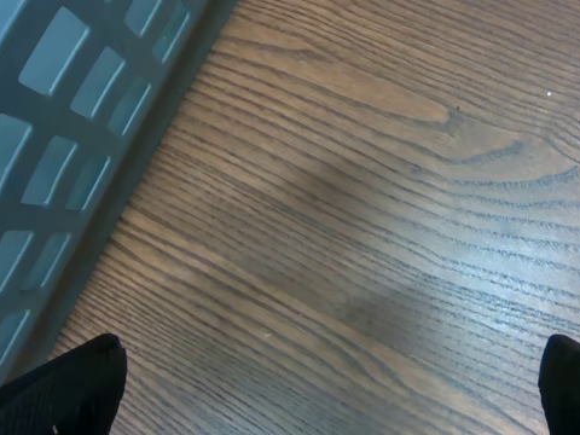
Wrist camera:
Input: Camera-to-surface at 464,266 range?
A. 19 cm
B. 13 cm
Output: A
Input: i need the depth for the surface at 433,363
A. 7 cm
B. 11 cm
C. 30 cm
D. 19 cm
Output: D
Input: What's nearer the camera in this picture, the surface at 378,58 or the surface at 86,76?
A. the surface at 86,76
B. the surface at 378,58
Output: A
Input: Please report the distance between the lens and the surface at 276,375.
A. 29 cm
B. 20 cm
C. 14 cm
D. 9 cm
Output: B
